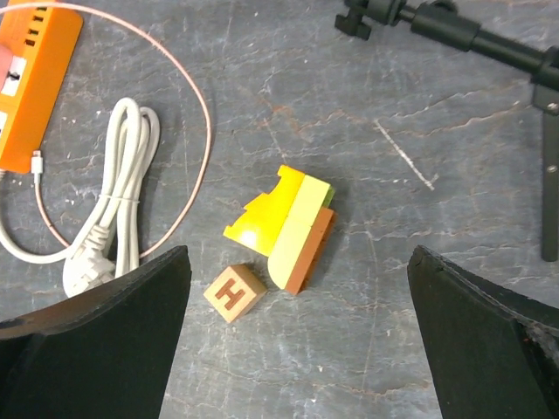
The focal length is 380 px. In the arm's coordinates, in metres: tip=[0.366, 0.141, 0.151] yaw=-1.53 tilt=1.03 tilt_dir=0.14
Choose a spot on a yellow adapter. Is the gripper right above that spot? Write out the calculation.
Yellow adapter: at (7, 120)
Going straight down, the gripper lands at: (333, 256)
Gap right in the picture ≈ -0.273 m
Gap up in the picture ≈ 0.117 m
Picture right, in the arm's axes = (cos(yaw), sin(yaw)) = (cos(-1.53), sin(-1.53)) = (0.041, -0.999)
Picture up, in the arm's axes = (-sin(yaw), cos(yaw)) = (0.999, 0.041)
Move = gap right × picture right + gap up × picture up = -0.273 × (0.041, -0.999) + 0.117 × (0.999, 0.041) = (0.106, 0.278) m
Target = tip + move = (0.366, 0.141) + (0.106, 0.278) = (0.472, 0.419) m
Length of the move = √(0.106² + 0.278²) = 0.298 m
Lined up (within 0.02 m)? 0.298 ≥ 0.02, so no
